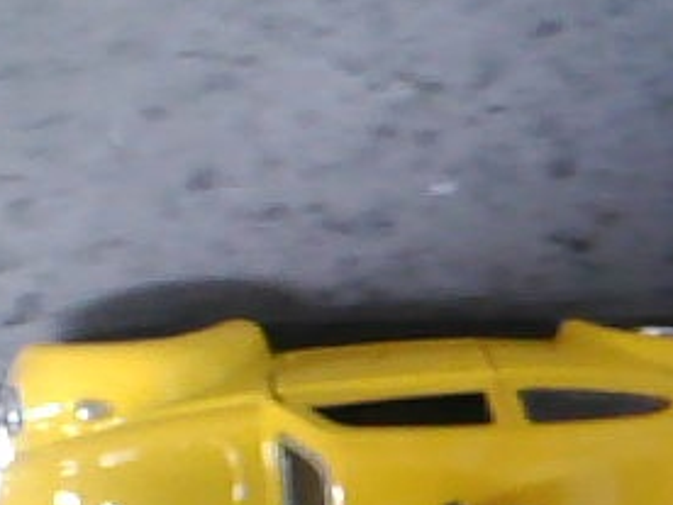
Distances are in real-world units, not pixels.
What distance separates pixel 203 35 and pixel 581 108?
4.9 centimetres

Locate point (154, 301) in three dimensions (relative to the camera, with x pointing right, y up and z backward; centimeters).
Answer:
(-2.3, -0.6, -15.5)

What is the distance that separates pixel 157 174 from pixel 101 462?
0.131 feet

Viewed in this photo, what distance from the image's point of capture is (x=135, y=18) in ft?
0.496

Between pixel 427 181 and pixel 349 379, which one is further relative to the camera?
pixel 427 181

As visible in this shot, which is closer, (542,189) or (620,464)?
(620,464)

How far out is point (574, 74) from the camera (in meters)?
0.154

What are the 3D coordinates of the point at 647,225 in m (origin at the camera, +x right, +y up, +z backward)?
(0.042, 0.004, -0.156)

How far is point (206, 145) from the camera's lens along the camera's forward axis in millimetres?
153

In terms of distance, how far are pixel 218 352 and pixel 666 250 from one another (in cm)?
6.2

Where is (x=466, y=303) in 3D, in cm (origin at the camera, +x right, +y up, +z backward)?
(1.7, -0.7, -15.7)

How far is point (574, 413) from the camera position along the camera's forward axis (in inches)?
5.19

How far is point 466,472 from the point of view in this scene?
0.123 m

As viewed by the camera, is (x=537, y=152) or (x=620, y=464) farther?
(x=537, y=152)

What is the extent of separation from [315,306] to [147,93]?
0.034m

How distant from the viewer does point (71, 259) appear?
154 millimetres

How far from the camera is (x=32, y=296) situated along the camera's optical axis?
155 millimetres

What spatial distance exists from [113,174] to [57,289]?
1.6cm

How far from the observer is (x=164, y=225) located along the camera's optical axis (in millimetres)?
154

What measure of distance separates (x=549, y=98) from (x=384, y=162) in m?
0.023

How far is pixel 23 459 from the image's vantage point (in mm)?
134
